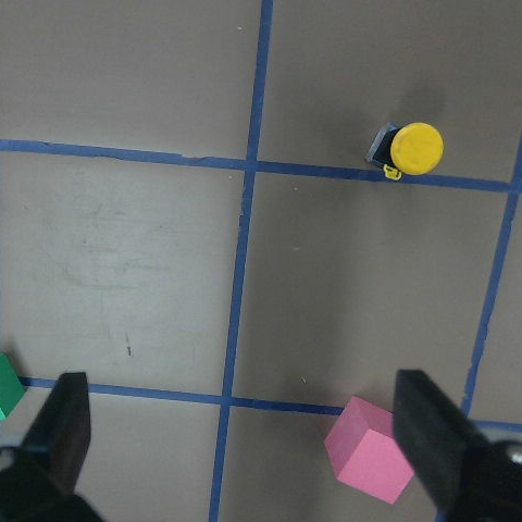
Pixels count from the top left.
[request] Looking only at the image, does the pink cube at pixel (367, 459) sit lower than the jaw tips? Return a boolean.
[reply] True.
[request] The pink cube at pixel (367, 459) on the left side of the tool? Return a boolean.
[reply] False
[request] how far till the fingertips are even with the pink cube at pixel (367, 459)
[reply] ~10.6 in.
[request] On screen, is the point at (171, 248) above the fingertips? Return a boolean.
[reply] True.
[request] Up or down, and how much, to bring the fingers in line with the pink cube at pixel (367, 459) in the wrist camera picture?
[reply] 8.0 in down.
